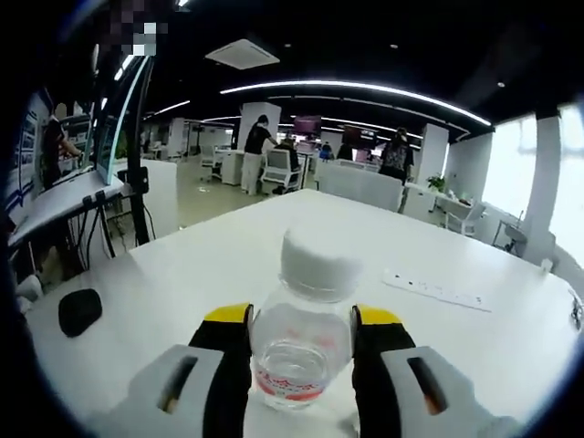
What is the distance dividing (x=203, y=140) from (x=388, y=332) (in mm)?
5767

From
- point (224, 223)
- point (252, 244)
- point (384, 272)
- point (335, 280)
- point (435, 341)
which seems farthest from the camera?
point (224, 223)

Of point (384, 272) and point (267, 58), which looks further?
point (267, 58)

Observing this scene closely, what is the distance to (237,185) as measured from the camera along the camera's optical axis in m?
3.928

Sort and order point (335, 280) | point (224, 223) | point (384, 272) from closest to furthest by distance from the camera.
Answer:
1. point (335, 280)
2. point (384, 272)
3. point (224, 223)

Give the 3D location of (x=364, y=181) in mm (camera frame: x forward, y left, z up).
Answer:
(966, -338, 219)

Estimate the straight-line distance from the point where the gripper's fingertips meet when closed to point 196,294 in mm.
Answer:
204

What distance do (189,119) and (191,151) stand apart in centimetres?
105.3

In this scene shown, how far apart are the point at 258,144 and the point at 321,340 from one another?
11.331 ft

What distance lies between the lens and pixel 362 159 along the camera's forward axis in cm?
302.9

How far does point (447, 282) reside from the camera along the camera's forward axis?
336 mm

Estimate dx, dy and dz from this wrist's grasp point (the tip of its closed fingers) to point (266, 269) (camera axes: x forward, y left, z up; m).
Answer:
(0.202, 0.071, -0.028)

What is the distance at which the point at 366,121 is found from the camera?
4.711 metres

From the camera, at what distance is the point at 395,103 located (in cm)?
388.3

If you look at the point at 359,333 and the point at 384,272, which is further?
the point at 384,272

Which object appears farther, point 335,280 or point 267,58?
point 267,58

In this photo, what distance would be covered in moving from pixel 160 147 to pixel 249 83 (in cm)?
308.8

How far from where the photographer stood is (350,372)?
0.161 metres

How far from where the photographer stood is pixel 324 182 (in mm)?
1014

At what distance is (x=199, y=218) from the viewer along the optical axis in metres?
2.223

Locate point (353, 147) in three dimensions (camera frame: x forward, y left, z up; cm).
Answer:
(299.6, -89.4, 126.8)

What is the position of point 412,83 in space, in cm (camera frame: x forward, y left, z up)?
(247.5, -213.9, 265.1)

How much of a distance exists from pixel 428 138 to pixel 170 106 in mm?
7420

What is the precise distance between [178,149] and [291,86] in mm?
3594

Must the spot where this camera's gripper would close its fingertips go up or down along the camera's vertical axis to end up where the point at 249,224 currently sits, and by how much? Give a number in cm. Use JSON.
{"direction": "up", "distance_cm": 4.9}

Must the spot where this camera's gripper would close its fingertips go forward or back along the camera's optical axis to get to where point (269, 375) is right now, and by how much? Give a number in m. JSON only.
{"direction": "back", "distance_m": 0.049}

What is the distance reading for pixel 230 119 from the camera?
4.717 meters
